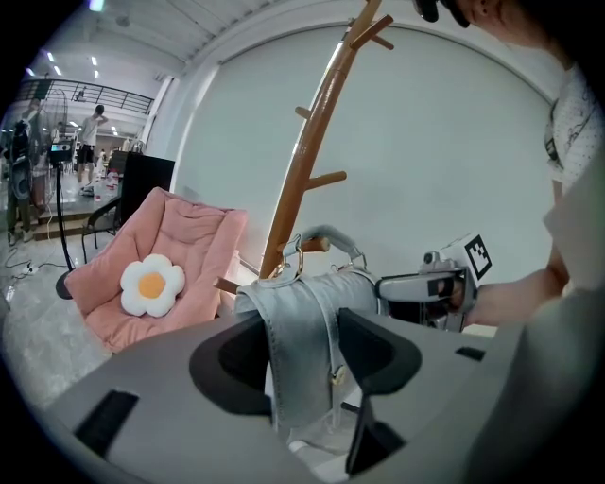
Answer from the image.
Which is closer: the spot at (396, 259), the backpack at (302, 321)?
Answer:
backpack at (302, 321)
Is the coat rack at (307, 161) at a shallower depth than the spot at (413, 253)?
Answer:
yes
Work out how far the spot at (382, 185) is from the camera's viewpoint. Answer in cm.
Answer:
54.8
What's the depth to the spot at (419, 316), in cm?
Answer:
17.0
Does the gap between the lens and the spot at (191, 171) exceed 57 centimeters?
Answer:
yes
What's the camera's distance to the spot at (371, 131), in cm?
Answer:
53.0
